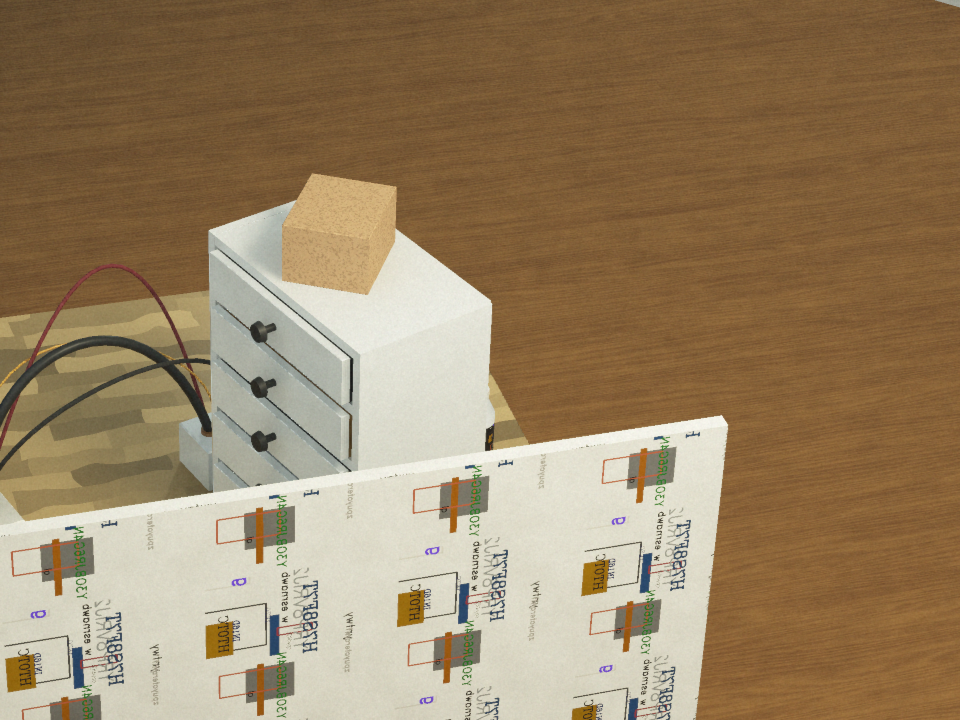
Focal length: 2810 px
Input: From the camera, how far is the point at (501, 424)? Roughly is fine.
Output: 399 cm.
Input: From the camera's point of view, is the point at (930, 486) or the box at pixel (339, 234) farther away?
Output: The point at (930, 486).
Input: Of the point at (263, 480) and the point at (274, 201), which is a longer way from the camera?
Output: The point at (274, 201).
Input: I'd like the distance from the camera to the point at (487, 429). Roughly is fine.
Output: 386 cm.
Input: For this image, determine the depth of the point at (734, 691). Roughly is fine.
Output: 472 cm.
